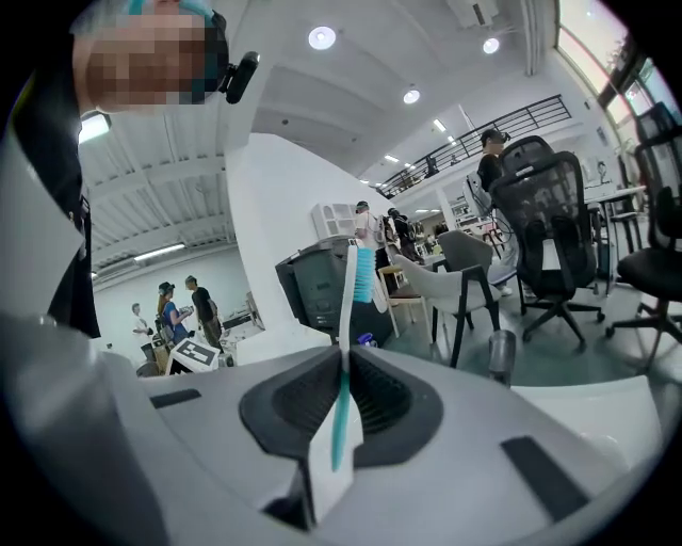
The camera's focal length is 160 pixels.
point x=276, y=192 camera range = 236.6 centimetres
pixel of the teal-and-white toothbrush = x=344, y=352
